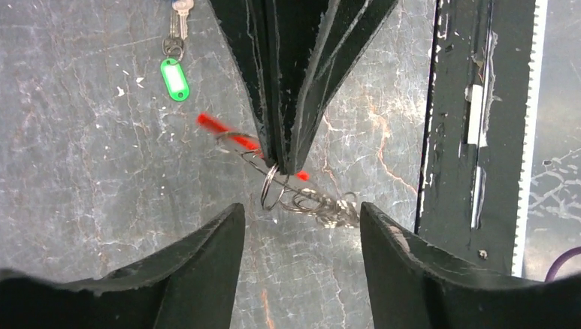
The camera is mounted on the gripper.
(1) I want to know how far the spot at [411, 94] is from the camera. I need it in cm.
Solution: 37.1
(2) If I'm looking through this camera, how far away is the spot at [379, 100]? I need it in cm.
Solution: 37.1
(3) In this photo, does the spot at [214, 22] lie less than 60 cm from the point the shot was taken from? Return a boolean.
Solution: true
